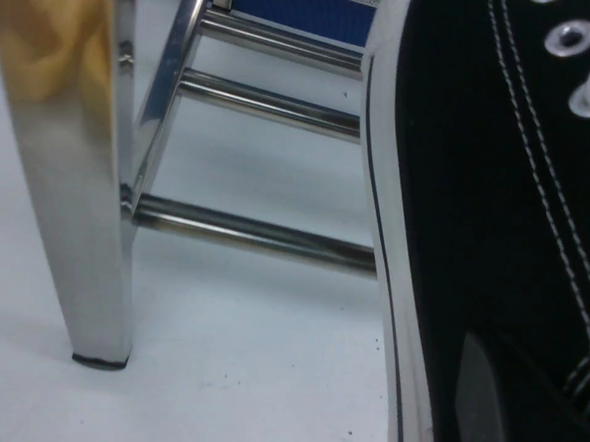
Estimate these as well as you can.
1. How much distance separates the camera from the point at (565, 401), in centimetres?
~9.0 centimetres
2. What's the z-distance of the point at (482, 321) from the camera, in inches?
~4.9 inches
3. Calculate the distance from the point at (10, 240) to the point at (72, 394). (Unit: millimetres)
~75 millimetres
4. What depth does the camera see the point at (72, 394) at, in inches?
~8.7 inches
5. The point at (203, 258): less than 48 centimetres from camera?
Yes
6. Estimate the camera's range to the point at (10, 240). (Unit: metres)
~0.244 metres
